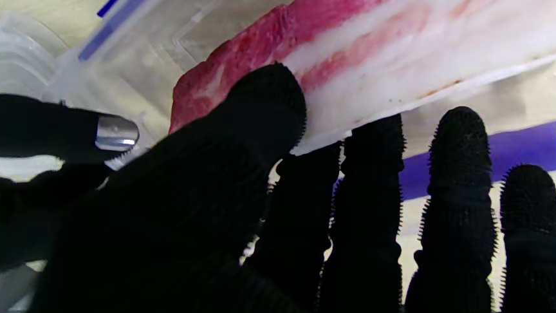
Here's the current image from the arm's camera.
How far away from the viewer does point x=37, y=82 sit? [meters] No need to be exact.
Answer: Roughly 0.26 m from the viewpoint.
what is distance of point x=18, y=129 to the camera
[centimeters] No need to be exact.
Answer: That's 14 cm.
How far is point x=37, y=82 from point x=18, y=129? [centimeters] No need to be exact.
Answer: Approximately 14 cm.
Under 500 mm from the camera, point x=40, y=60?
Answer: yes
